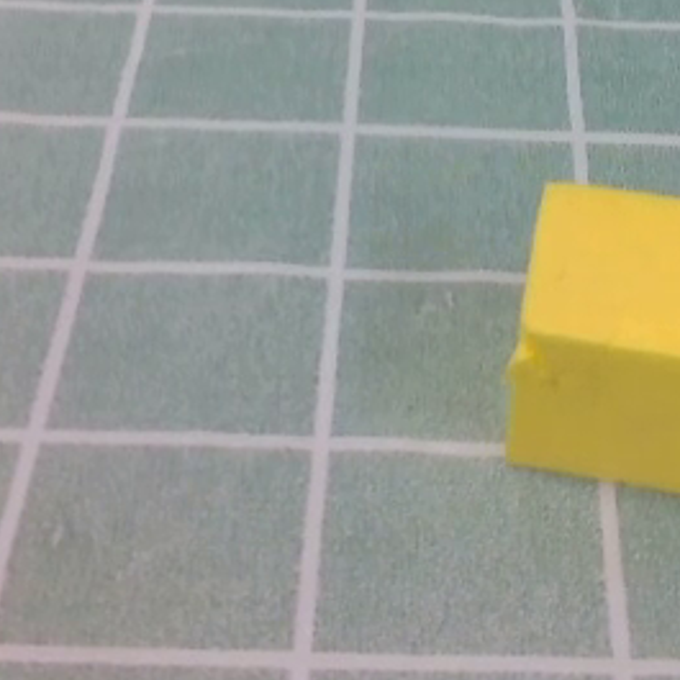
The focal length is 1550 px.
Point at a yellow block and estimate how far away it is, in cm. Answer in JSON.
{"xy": [629, 334], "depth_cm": 24.0}
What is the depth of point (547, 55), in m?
0.349
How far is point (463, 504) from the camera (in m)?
0.257
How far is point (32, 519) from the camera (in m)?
0.252
